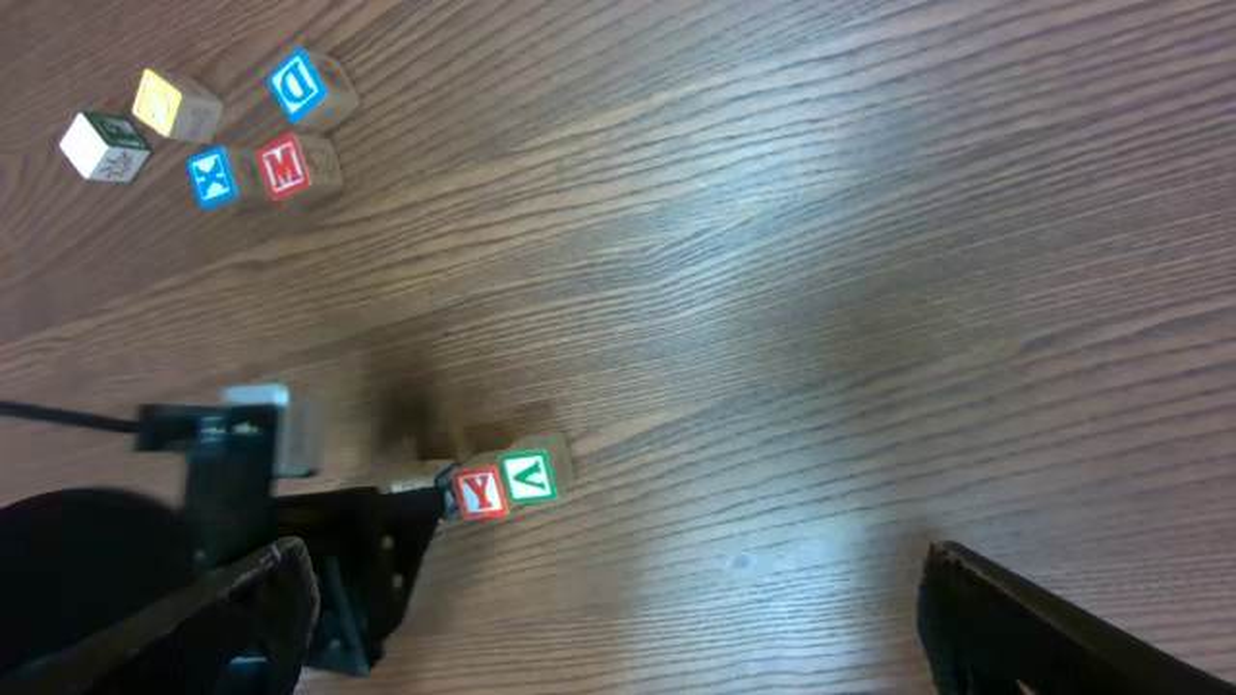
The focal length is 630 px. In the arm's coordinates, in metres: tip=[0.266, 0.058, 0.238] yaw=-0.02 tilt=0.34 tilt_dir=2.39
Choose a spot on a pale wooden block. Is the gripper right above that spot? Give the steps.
Pale wooden block: at (178, 107)
Going straight down, the gripper lands at: (733, 318)
Error right in the image ≈ -0.323 m
Error up in the image ≈ 0.115 m
Image right, in the arm's axes = (cos(yaw), sin(yaw)) = (cos(-0.02), sin(-0.02)) = (1.000, -0.020)
Image up, in the arm's axes = (-sin(yaw), cos(yaw)) = (0.020, 1.000)
Move = error right · image right + error up · image up = -0.323 · (1.000, -0.020) + 0.115 · (0.020, 1.000) = (-0.321, 0.121) m
New position = tip + move = (0.266, 0.058) + (-0.321, 0.121) = (-0.055, 0.179) m
Length of the move = √((-0.321)² + 0.121²) = 0.343 m
Lined up (within 0.02 m)? 0.343 ≥ 0.02, so no
